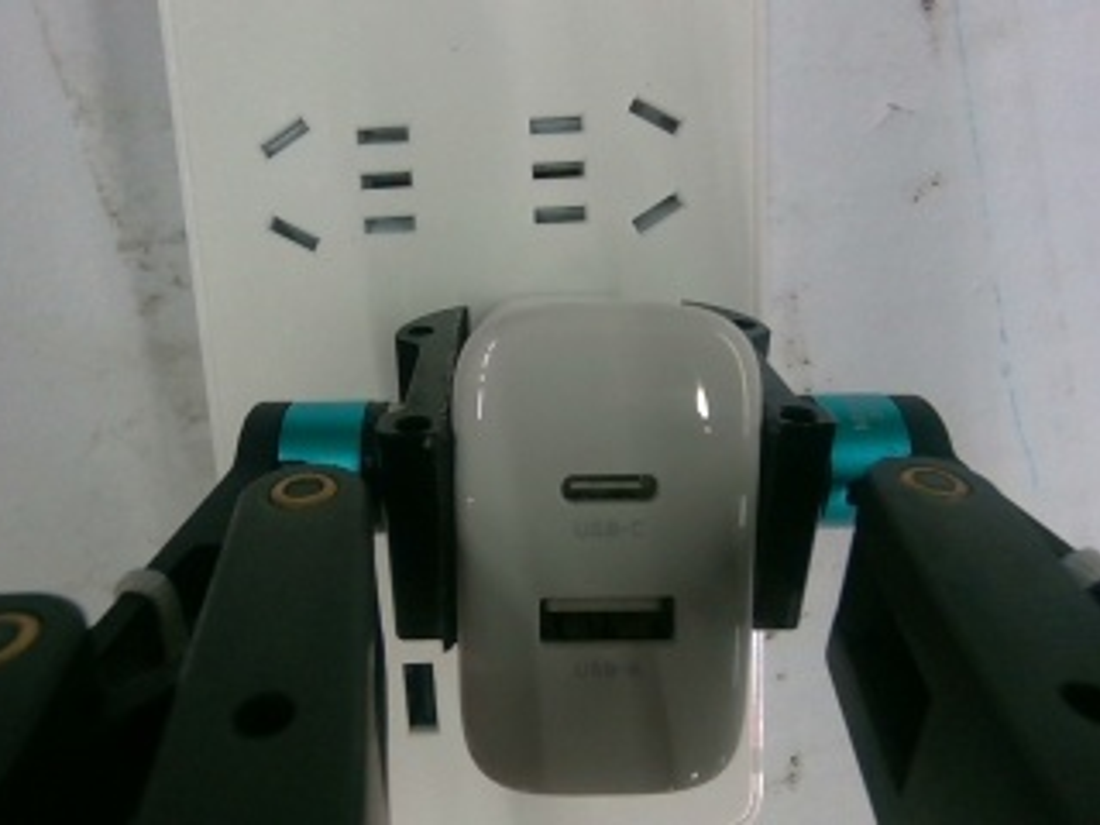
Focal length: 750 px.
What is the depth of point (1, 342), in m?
0.144
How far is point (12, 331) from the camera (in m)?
0.144
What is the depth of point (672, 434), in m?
0.083
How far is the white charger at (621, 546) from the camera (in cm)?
8.4
